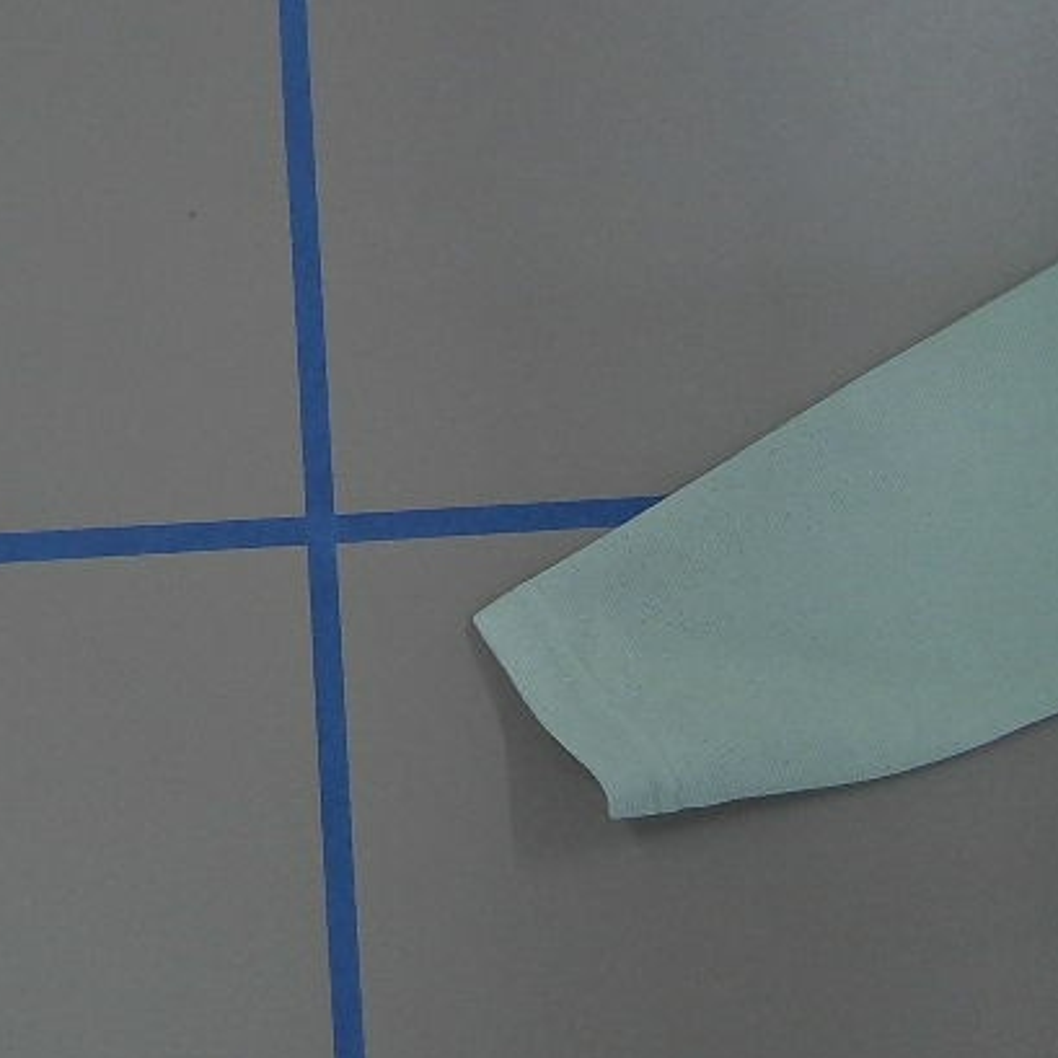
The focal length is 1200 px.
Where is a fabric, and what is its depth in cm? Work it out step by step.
Position in the image: (986, 536)
Opposite edges: (851, 383), (1044, 716)
Apparent span = sqrt((1044 - 851)**2 + (716 - 383)**2) = 385 px
True span ~ 13.6 cm
Depth = focal length * true span / apparent span = 1200 * 13.6 / 385 = 42.4 cm
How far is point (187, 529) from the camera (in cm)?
40.9
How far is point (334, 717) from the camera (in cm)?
40.7
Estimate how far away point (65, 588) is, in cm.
40.4
